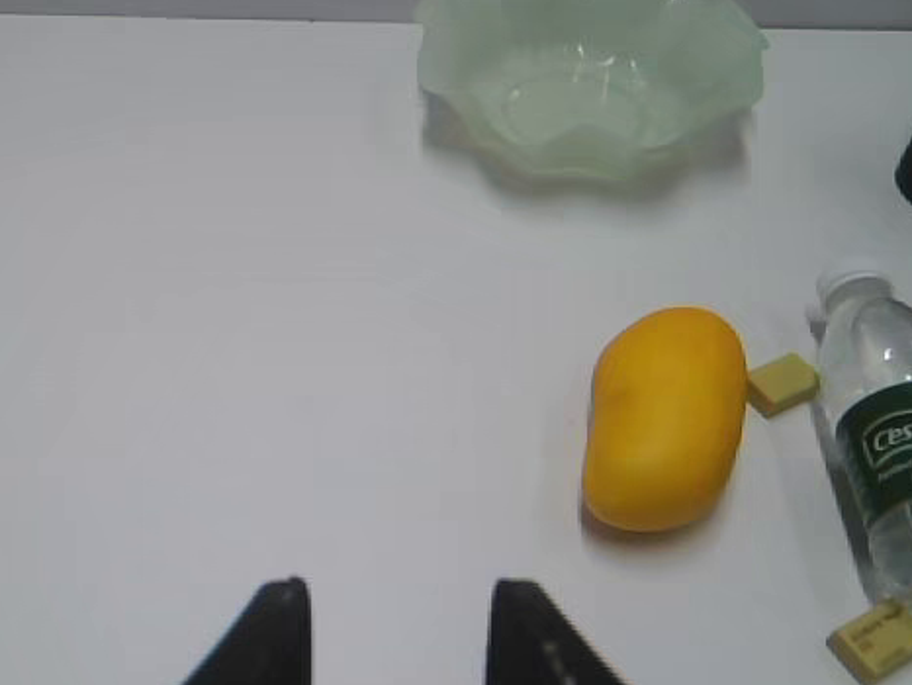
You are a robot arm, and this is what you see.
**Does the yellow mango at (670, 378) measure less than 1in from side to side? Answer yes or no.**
no

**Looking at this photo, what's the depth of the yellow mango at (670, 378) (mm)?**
398

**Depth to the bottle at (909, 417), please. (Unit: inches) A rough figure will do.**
15

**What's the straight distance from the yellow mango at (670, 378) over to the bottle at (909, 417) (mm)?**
92

